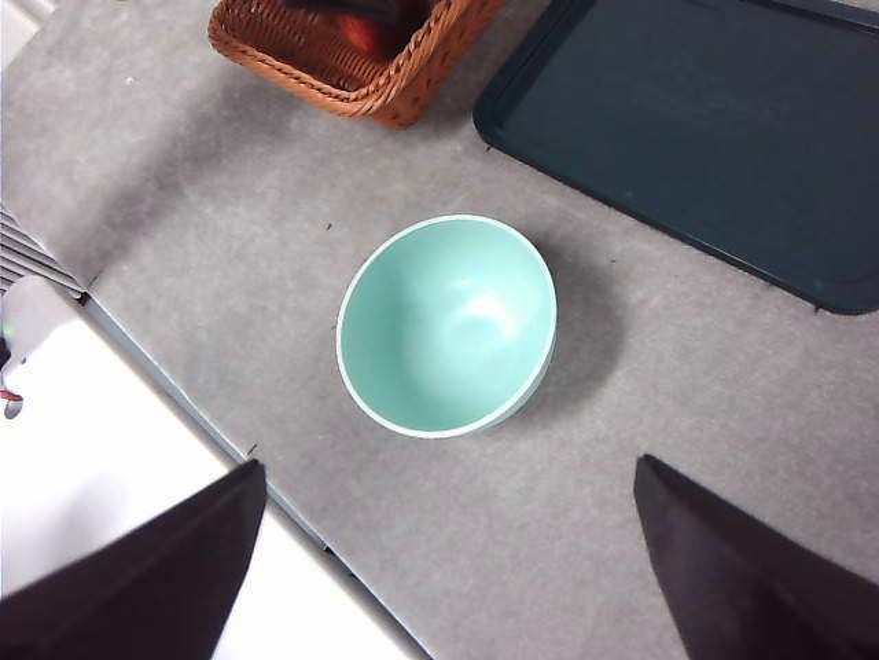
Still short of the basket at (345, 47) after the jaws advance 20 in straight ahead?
No.
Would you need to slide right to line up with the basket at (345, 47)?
No.
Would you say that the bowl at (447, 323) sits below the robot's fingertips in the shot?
No.
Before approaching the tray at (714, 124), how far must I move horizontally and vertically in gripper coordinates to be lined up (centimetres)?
15.1 cm to the right; 5.2 cm up.
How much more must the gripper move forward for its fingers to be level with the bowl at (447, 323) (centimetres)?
Around 24.1 cm.
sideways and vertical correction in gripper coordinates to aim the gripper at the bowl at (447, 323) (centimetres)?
0.2 cm to the left; 5.9 cm down.
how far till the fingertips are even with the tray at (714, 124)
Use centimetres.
Around 27.0 cm.
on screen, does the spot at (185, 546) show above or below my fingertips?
Below.
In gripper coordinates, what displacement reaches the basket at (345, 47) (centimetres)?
8.1 cm to the left; 10.0 cm up; 42.0 cm forward.
